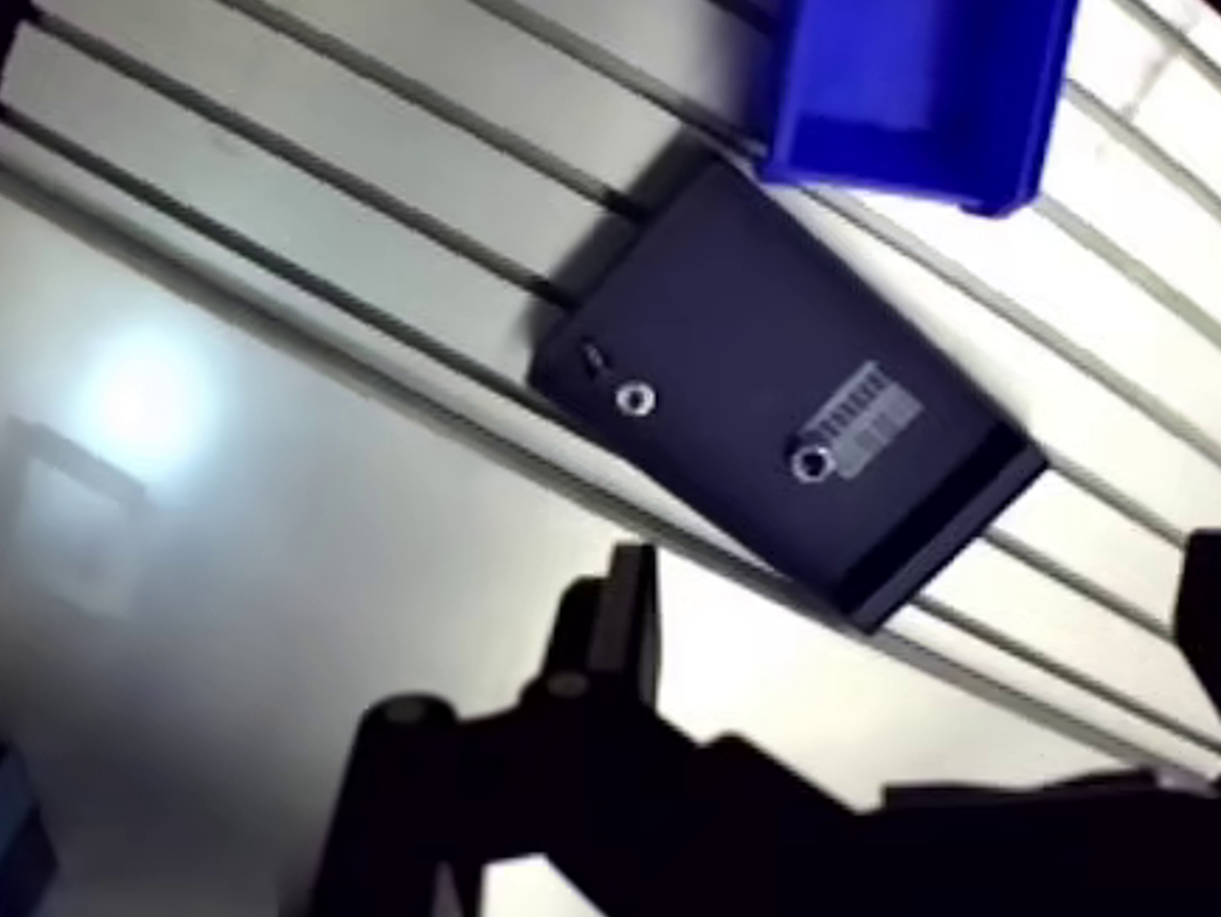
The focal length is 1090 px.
Q: Between the pale label and the dark tray at column 730, row 322, which one has the shorter length in reality?
A: pale label
Q: how far and which way, in camera directions (left/right, up/down, forward/back), is the pale label at column 862, row 414 from the blue bin at column 912, row 85? [m] Use signs: + is right and up and forward.
A: (-0.017, -0.139, 0.057)
Q: Picture-wise, does getting the blue bin at column 912, row 85 to the dark tray at column 730, row 322 require moving it down or up?
A: down
